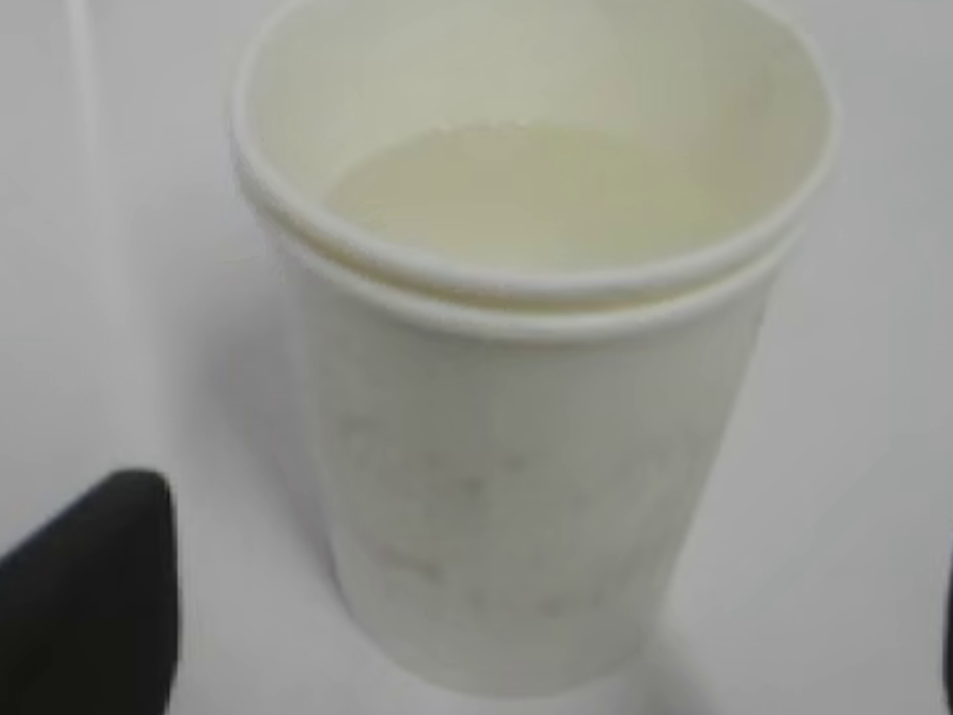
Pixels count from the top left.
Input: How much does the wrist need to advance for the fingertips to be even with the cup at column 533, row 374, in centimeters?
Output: 1.1 cm.
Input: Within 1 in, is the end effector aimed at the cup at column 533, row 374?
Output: Yes.
